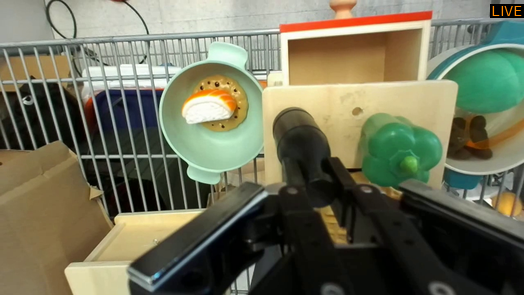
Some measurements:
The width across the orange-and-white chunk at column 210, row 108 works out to 33 mm.
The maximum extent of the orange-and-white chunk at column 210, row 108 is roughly 59 mm.
